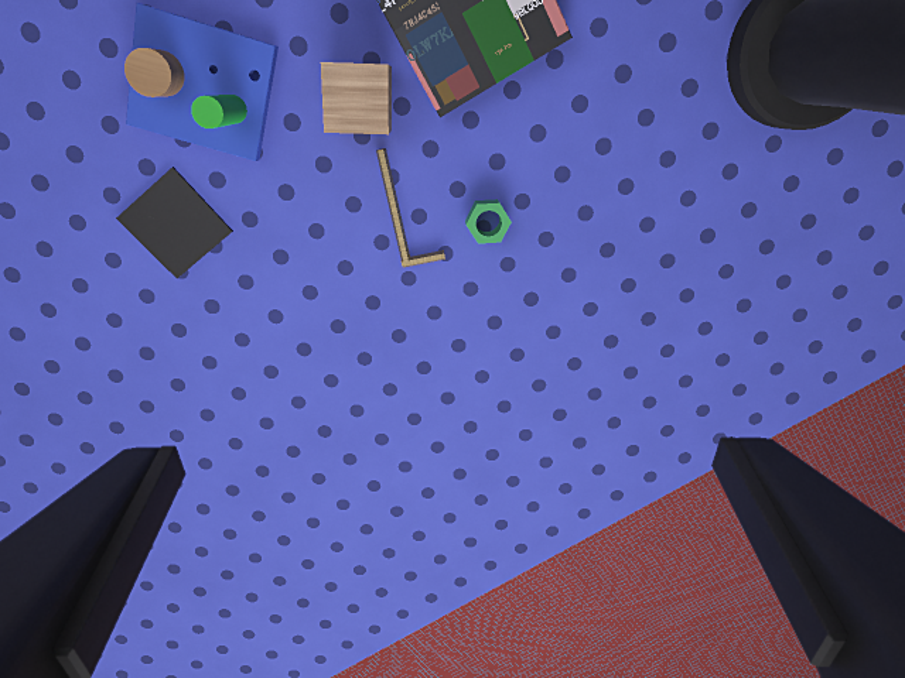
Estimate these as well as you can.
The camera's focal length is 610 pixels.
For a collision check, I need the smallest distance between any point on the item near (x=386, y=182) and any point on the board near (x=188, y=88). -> 7.0cm
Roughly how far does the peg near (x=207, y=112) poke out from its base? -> 4.7cm
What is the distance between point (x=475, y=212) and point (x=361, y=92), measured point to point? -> 10.1cm
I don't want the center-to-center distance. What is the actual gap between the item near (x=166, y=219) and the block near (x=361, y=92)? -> 9.5cm
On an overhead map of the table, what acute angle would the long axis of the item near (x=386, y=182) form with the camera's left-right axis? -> 79°
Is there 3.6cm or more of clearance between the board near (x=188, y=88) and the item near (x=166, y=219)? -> No
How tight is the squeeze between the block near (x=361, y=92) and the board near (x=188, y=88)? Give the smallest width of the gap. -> 3.1cm
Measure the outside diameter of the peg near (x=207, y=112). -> 1.7cm
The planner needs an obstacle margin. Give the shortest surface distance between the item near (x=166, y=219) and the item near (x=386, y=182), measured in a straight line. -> 10.4cm
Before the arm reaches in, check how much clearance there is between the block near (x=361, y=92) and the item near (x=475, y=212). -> 6.9cm
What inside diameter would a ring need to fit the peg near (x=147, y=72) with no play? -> 2.5cm
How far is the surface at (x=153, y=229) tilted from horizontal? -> 0°
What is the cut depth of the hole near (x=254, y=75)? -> 0.7cm
